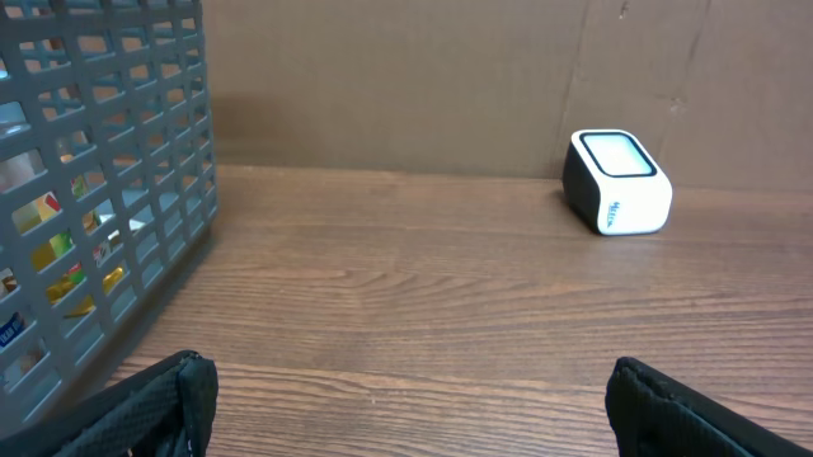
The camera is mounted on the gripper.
[request] What's the approach-axis offset to the grey basket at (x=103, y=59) from the fingertips?
[A] 18.2 centimetres
[B] 33.3 centimetres
[C] 10.0 centimetres
[D] 60.9 centimetres
[reply] [A]
[request] In end-effector terms, how much left/right and up/down until the tool tip points at the grey basket?
[A] left 17.4 centimetres, up 5.7 centimetres
[B] right 17.4 centimetres, up 5.7 centimetres
[C] right 17.4 centimetres, down 5.7 centimetres
[D] left 17.4 centimetres, down 5.7 centimetres
[reply] [A]
